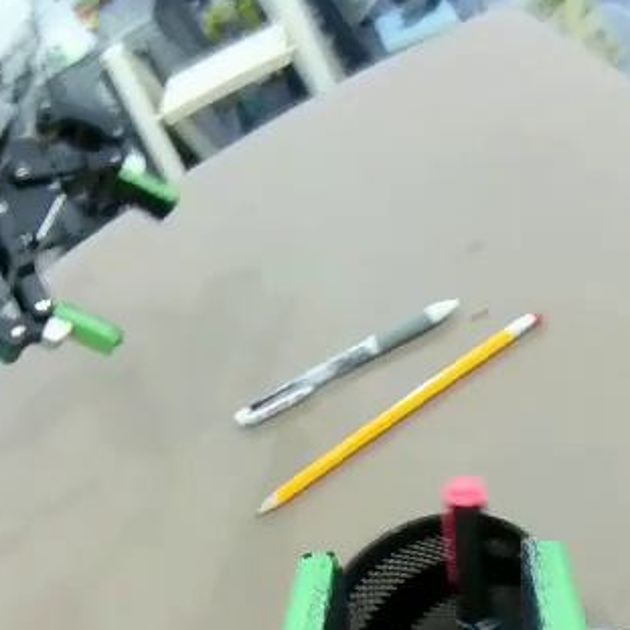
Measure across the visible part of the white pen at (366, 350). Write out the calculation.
True span ≈ 14.4 cm
Endpoints: (237, 422), (457, 301)
Span in pixels = √((457 - 237)² + (422 - 301)²) = 251 px
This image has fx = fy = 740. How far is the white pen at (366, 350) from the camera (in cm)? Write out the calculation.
Distance from the camera = focal length · true span / span in pixels = 740 · 14.4 / 251 = 42.5 cm
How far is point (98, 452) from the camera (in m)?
0.464
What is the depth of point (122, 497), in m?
0.430
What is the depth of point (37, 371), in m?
0.558
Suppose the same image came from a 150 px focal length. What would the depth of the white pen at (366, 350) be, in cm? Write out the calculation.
Distance from the camera = focal length · true span / span in pixels = 150 · 14.4 / 251 = 8.6 cm
